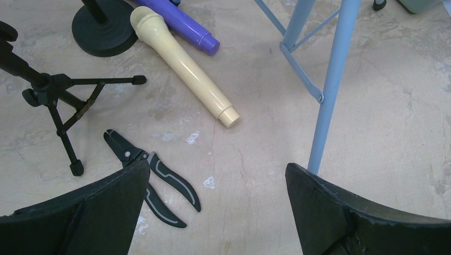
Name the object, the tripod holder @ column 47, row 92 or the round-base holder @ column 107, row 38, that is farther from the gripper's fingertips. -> round-base holder
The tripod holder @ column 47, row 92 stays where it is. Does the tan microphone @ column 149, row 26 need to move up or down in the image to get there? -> down
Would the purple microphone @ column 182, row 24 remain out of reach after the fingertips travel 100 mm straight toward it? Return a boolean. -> True
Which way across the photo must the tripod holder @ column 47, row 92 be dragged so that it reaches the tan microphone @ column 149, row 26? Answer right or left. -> right
